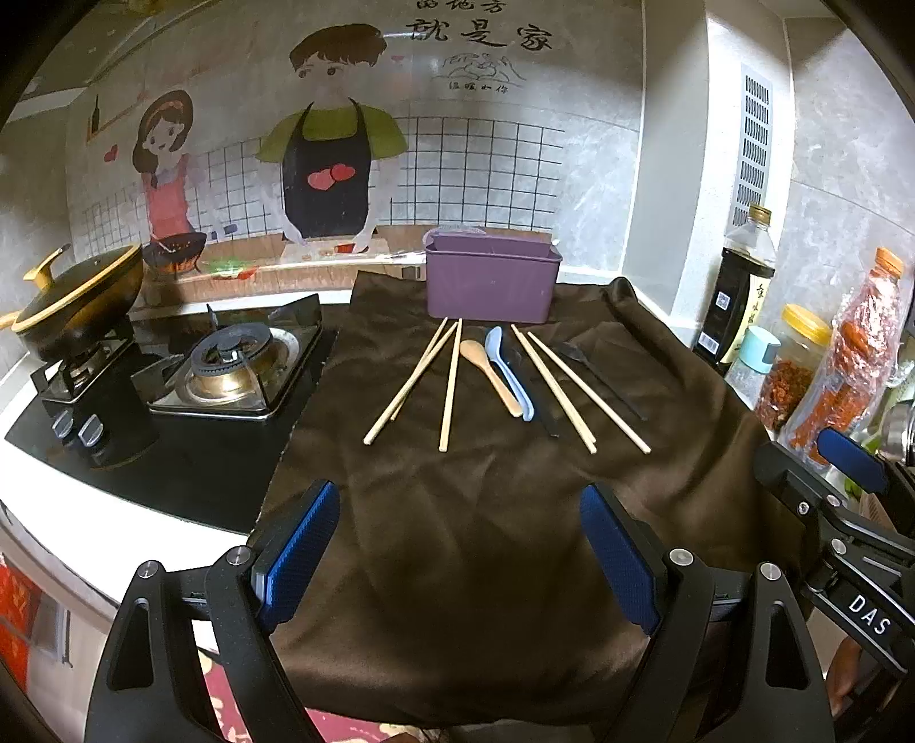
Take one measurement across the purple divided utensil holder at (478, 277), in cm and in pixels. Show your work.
Physical span ≈ 18.0 cm
Opposite edges: (426, 273), (555, 282)
Span in pixels = √((555 - 426)² + (282 - 273)²) = 129 px
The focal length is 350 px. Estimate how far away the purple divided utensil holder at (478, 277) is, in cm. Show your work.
Distance = focal length × physical span / span in pixels = 350 × 18.0 / 129 = 48.8 cm
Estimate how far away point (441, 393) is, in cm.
36.7
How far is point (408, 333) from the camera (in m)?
0.449
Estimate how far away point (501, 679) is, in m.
0.150
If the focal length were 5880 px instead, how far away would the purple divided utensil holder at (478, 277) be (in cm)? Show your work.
Distance = focal length × physical span / span in pixels = 5880 × 18.0 / 129 = 820.5 cm
